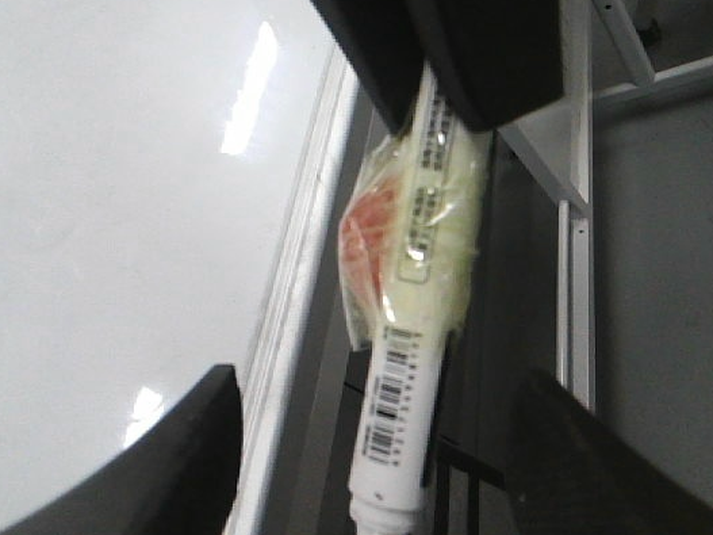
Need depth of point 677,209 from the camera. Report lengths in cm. Point 677,209 sits about 117.6 centimeters away.
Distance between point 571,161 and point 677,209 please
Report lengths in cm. About 51.2 centimeters apart.
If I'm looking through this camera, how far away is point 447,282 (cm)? 12.5 centimeters or so.
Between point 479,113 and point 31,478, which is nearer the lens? It's point 479,113.
